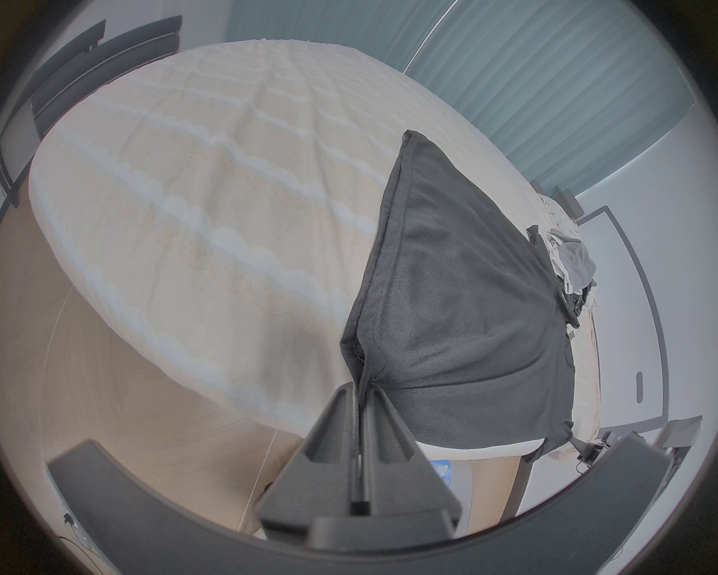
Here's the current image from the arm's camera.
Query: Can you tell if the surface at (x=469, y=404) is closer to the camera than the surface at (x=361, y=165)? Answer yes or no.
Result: yes
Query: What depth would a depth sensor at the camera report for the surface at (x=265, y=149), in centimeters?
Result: 15.1
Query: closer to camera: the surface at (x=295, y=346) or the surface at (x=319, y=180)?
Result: surface at (x=295, y=346)
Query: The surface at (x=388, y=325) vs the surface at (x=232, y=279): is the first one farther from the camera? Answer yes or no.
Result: yes
